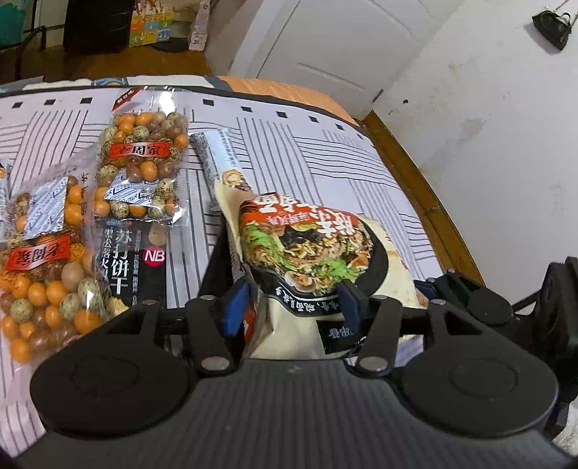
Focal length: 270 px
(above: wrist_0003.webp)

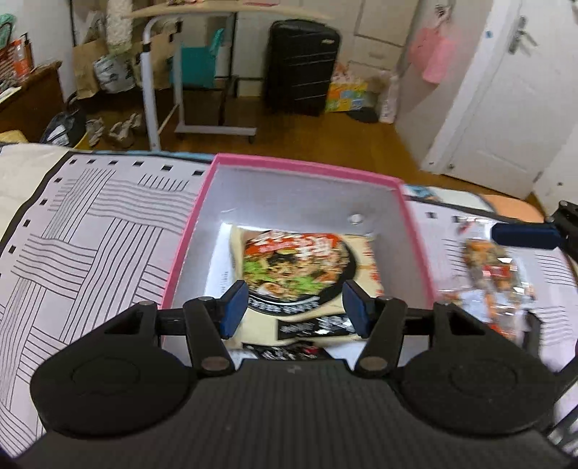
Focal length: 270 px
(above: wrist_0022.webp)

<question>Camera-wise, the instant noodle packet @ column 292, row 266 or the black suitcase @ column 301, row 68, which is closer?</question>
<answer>Going with the instant noodle packet.</answer>
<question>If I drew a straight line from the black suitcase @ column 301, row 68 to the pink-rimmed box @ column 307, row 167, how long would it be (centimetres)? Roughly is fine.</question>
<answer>Straight line: 120 centimetres.</answer>
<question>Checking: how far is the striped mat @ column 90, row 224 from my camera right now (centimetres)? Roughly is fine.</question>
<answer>About 30 centimetres.</answer>
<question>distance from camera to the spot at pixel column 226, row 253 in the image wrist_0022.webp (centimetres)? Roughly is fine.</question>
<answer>That's 31 centimetres.</answer>
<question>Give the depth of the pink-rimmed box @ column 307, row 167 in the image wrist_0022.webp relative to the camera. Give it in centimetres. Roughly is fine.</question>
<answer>Around 28 centimetres.</answer>
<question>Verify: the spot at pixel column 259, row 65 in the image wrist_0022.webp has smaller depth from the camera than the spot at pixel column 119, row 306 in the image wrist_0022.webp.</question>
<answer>no</answer>
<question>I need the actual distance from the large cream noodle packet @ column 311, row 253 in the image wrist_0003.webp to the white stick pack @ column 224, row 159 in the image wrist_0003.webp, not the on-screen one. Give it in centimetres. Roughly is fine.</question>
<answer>My estimate is 14 centimetres.</answer>
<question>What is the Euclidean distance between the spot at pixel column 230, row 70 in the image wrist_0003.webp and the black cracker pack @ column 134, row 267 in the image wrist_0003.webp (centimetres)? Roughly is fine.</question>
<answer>Just about 119 centimetres.</answer>
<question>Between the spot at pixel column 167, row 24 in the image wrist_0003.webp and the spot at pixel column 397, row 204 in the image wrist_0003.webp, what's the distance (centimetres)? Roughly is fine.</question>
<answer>Approximately 158 centimetres.</answer>
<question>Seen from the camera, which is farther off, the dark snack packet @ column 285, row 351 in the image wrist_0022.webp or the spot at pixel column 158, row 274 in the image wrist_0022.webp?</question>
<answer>The spot at pixel column 158, row 274 in the image wrist_0022.webp is the farther one.</answer>
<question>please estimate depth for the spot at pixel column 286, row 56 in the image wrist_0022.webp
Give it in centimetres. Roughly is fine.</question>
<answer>116 centimetres or so.</answer>
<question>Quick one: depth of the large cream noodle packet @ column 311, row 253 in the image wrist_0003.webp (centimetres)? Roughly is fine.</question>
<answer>16 centimetres, roughly.</answer>
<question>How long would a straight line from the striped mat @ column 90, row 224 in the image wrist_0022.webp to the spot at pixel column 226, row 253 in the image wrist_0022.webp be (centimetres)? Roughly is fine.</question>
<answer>That's roughly 21 centimetres.</answer>
